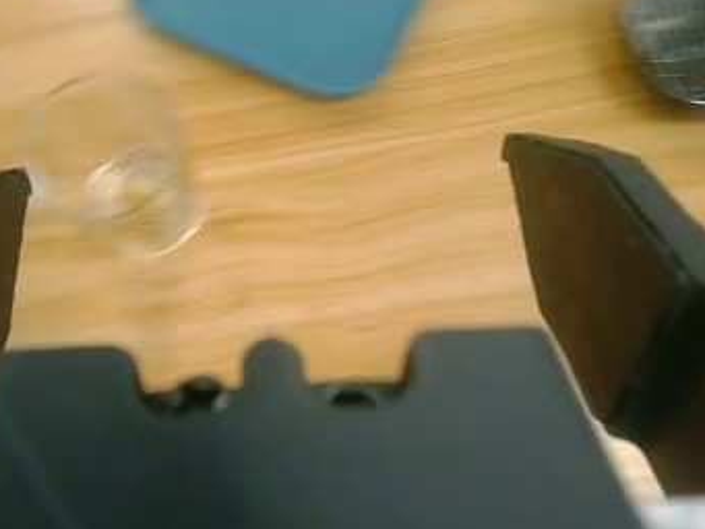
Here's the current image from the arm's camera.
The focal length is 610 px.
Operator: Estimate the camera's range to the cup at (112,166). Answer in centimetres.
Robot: About 33.5 cm
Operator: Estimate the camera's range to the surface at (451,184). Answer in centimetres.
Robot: About 34.7 cm
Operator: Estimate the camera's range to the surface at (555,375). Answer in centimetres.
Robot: About 5.8 cm
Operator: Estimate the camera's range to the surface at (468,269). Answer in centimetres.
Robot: About 33.7 cm
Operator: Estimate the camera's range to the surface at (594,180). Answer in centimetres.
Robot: About 9.5 cm
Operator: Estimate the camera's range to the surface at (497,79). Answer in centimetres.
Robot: About 36.2 cm
